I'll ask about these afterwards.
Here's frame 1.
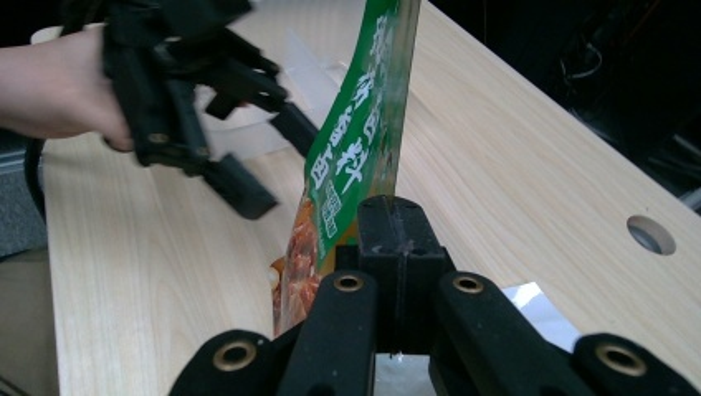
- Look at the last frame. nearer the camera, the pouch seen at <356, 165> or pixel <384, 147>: pixel <384, 147>
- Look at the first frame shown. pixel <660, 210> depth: 39.9 cm
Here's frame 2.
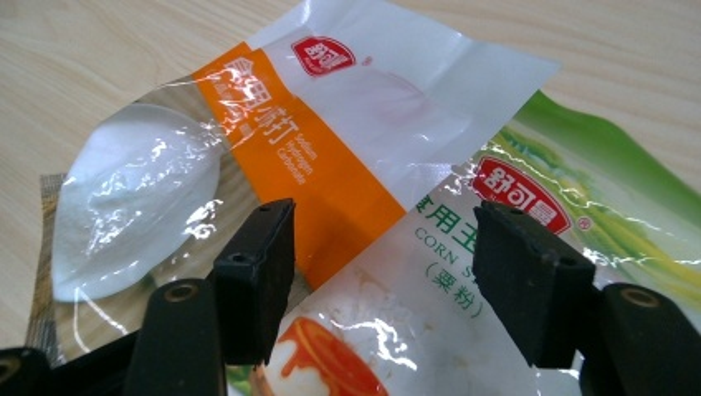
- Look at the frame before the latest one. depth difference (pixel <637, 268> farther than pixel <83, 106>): 13.6 cm
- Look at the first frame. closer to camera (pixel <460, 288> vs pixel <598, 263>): pixel <460, 288>
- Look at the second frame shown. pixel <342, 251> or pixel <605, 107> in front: pixel <342, 251>
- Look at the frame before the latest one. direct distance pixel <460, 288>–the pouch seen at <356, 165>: 9.4 cm
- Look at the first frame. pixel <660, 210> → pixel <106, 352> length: 54.2 cm
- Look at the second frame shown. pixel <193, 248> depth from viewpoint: 12.6 cm
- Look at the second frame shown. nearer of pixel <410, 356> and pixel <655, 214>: pixel <410, 356>
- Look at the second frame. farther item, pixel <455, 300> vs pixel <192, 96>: pixel <192, 96>
